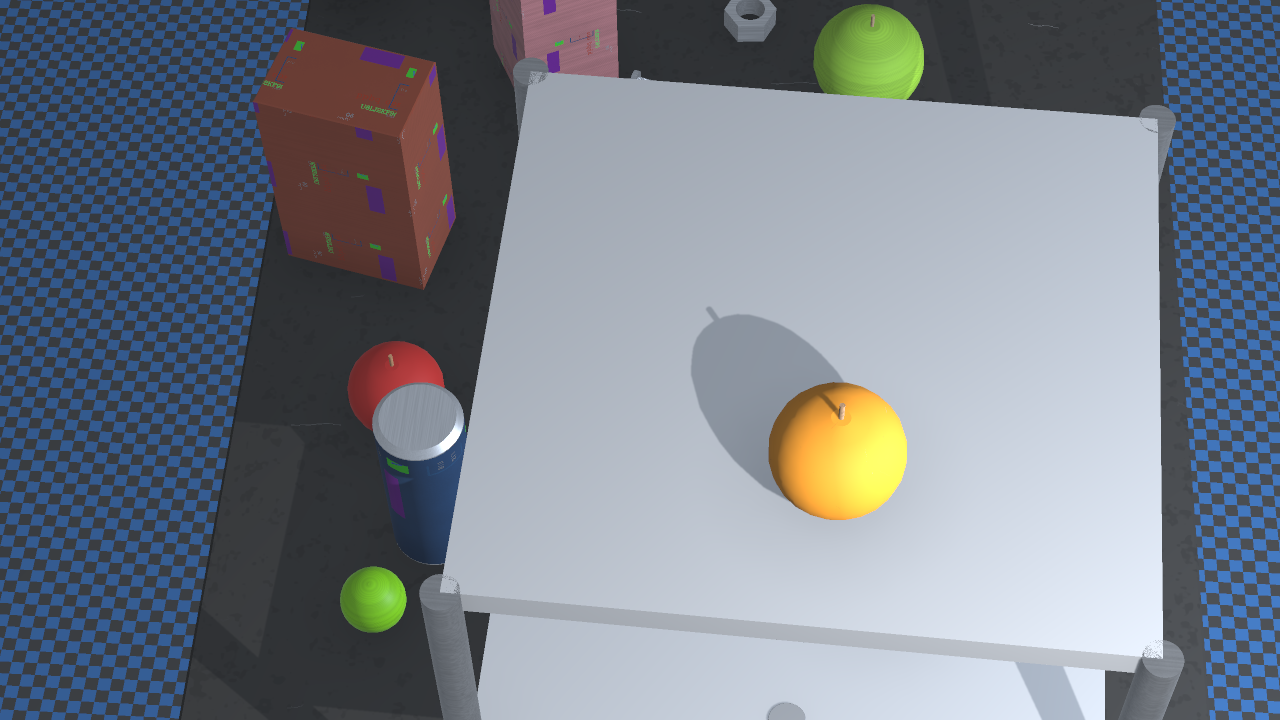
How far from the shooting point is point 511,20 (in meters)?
1.616

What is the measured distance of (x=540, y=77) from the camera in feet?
4.027

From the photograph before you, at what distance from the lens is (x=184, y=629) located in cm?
217.4

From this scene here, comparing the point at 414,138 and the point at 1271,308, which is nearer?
the point at 414,138

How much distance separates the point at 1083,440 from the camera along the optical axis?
1.104 meters

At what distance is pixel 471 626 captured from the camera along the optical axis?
145.7 cm

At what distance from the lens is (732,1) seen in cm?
170.7

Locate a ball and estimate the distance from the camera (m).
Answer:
(373, 599), 1.426 m

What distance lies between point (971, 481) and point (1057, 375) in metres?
0.072

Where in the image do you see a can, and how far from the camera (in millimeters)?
(420, 465), 1376 millimeters

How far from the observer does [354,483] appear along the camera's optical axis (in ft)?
4.965

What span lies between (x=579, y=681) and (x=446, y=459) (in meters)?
0.203

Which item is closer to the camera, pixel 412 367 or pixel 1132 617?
pixel 1132 617

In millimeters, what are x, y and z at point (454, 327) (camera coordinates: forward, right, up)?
(1577, -122, 21)

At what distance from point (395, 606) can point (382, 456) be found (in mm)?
102

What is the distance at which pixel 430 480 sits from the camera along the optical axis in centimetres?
139.1

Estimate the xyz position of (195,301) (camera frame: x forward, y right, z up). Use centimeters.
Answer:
(237.2, -44.0, 5.8)

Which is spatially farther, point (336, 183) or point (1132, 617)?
point (336, 183)

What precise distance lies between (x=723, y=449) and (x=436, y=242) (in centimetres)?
53.4
